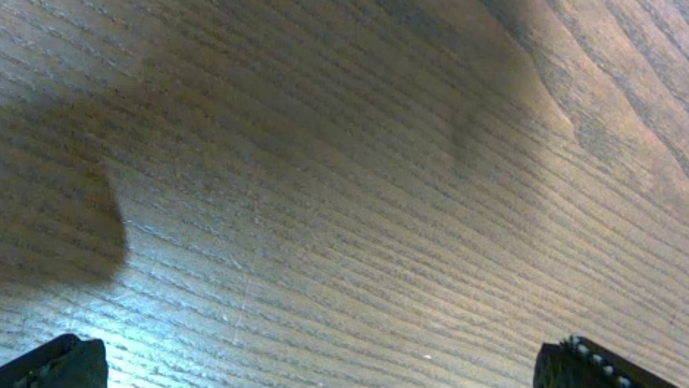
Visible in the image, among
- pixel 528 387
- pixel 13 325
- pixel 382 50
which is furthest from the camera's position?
pixel 528 387

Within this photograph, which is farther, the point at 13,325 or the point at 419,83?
the point at 419,83

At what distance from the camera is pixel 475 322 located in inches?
6.25

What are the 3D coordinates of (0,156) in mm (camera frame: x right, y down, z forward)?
(-72, -8, 96)

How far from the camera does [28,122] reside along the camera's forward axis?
9.7 cm

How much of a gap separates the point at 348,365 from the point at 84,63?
106mm

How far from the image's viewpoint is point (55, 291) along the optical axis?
10.6cm

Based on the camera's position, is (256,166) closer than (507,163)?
Yes

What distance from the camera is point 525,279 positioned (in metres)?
0.16

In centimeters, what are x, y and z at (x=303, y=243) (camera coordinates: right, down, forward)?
(-1.1, 1.3, 12.8)

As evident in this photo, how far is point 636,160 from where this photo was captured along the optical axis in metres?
0.17

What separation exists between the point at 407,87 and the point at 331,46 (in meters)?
0.03

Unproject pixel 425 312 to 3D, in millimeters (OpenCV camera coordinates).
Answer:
(25, 37, 150)

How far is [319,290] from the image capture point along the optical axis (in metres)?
0.13

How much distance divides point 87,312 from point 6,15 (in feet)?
0.22

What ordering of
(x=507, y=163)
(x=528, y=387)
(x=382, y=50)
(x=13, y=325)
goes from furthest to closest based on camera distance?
(x=528, y=387) → (x=507, y=163) → (x=382, y=50) → (x=13, y=325)

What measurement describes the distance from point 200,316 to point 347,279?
0.135 ft

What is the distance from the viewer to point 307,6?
0.379ft

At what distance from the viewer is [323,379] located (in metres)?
0.14

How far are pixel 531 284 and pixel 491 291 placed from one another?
0.65 inches

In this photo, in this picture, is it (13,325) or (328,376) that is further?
(328,376)

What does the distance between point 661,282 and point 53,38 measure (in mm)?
220

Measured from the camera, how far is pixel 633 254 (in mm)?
182
